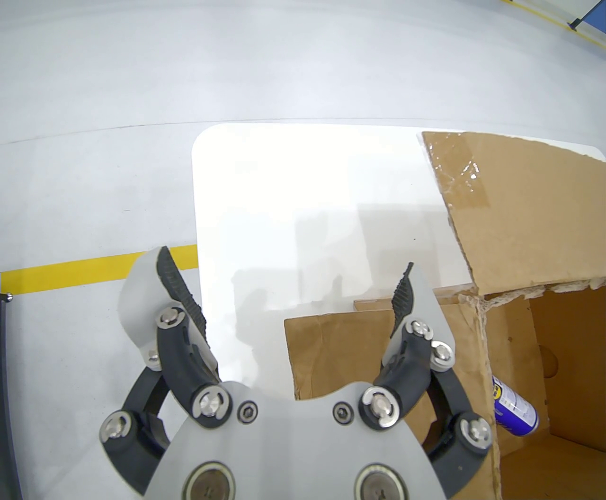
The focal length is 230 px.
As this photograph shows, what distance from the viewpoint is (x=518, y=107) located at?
146.1 cm

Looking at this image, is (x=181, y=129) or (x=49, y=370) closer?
(x=49, y=370)

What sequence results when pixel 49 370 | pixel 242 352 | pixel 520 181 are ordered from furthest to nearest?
1. pixel 49 370
2. pixel 242 352
3. pixel 520 181

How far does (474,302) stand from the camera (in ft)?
0.418

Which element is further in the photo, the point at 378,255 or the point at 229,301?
the point at 378,255

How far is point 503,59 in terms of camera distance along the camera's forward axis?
5.269 ft

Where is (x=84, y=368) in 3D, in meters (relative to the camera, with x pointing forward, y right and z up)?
(0.735, -0.723, -0.395)

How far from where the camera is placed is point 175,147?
96.4cm

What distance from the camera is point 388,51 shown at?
4.435 ft

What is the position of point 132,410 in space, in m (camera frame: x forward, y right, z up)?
(0.072, -0.054, -0.052)

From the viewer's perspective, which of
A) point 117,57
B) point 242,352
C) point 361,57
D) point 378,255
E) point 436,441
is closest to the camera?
point 436,441

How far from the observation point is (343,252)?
0.950ft

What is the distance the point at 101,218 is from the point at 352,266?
1.011 m

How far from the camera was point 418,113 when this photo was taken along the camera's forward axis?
48.97 inches

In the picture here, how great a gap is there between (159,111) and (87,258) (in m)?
0.710

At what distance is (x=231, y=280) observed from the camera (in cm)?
25.6

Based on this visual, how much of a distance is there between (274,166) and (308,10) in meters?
1.780

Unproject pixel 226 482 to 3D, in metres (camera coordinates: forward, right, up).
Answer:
(0.047, -0.015, -0.051)

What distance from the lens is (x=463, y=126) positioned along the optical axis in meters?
1.284

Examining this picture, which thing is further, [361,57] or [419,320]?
[361,57]

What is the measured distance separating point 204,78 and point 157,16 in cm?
56.8

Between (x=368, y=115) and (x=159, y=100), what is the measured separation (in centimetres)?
102.9

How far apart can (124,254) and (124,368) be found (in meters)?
0.412
